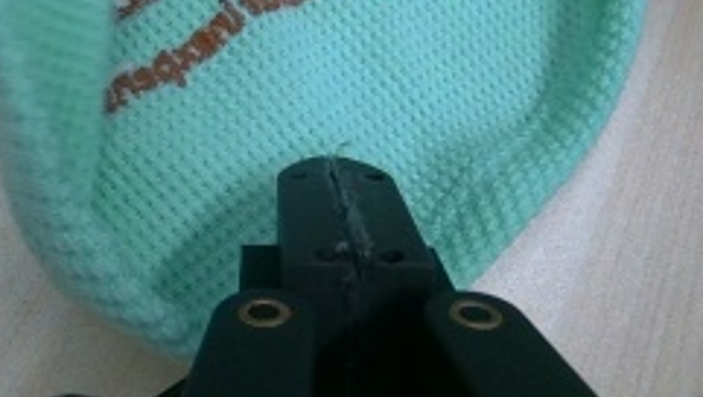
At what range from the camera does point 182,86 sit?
3.88 inches

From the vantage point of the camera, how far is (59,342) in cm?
9.8

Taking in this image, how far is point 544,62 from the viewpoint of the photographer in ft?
0.444

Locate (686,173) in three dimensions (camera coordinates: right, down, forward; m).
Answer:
(0.068, -0.005, 0.139)

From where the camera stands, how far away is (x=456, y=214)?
0.115 m

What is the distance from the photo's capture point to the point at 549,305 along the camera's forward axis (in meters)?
0.123

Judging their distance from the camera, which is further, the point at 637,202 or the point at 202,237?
the point at 637,202

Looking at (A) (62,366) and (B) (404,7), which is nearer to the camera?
(A) (62,366)

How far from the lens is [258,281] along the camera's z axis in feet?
0.261

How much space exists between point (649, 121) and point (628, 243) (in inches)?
1.09

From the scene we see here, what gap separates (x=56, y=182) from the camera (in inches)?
3.34

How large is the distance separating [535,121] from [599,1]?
0.110 ft

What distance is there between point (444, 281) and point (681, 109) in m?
0.089

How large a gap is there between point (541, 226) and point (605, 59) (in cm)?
3.9

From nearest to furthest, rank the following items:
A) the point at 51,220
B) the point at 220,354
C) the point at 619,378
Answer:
the point at 220,354
the point at 51,220
the point at 619,378

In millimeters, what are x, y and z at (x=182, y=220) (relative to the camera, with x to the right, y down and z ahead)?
(-25, 3, 91)

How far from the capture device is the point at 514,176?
0.125 meters

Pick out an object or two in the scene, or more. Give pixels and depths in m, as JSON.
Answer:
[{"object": "knit fabric", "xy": [342, 42], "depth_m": 0.125}]
